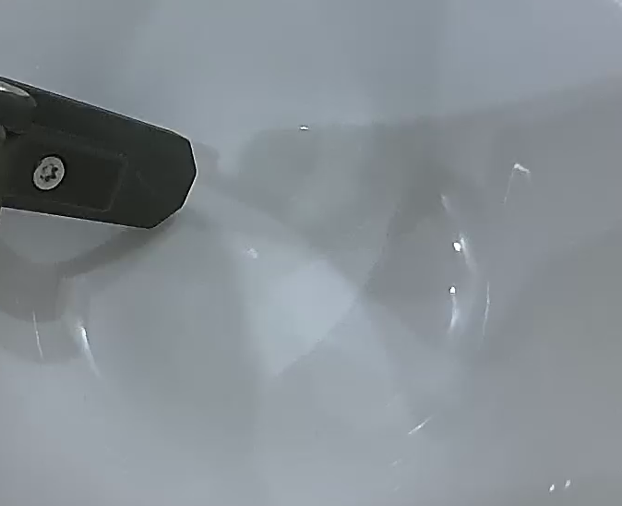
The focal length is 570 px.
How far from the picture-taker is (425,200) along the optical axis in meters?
0.11

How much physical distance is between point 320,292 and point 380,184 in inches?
0.96

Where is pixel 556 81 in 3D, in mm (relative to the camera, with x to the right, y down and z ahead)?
(44, -29, 90)

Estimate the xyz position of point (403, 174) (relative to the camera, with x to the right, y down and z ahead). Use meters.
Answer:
(0.019, -0.015, 0.111)

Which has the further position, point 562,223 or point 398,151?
point 398,151

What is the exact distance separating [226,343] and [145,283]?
0.064ft

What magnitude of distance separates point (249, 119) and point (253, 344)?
0.145 ft

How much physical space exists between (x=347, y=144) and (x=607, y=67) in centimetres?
5.3

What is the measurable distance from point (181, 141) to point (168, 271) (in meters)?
0.03

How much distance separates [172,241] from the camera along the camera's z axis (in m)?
0.11

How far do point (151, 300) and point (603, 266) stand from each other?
0.261 ft

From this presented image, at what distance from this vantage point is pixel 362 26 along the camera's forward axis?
0.10 metres

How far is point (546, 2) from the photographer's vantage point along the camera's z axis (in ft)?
0.28

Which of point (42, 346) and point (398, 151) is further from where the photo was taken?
point (398, 151)

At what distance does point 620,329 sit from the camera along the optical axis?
0.07 metres

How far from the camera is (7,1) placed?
0.08 m

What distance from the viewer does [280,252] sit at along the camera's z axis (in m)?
0.11

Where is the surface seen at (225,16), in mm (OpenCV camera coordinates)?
(-15, -45, 100)

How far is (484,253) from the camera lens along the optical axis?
0.10m

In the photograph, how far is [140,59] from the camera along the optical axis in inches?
3.85
